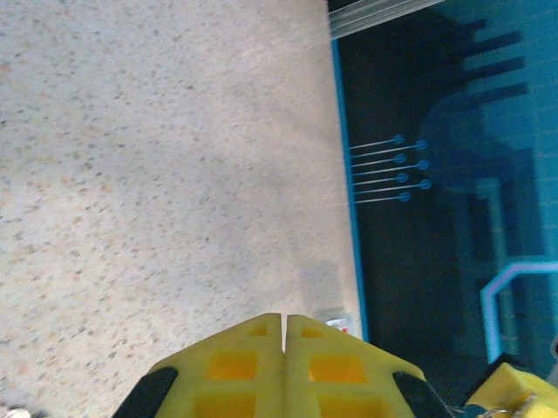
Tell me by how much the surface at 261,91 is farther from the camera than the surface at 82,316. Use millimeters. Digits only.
203
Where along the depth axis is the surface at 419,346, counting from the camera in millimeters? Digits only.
627
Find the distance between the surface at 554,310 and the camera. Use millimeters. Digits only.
532
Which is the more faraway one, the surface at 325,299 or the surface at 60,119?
surface at 325,299
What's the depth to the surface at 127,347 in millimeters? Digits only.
210
